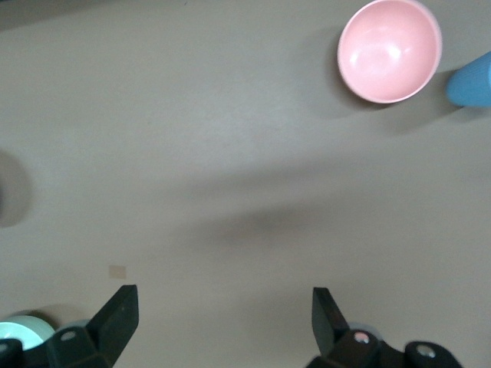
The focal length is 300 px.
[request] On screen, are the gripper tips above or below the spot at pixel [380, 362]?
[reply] In the shot, the gripper tips are above the spot at pixel [380, 362].
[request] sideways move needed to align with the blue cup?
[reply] I'd say 31.0 cm to the right.
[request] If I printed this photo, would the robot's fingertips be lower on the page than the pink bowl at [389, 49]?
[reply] Yes.
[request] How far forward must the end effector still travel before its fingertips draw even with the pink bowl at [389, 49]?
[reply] Approximately 29.4 cm.
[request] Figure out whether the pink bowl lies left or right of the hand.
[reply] Right.
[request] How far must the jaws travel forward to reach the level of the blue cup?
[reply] 24.6 cm in the pointing direction.
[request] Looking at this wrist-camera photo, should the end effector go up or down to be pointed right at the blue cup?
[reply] Camera frame says up.
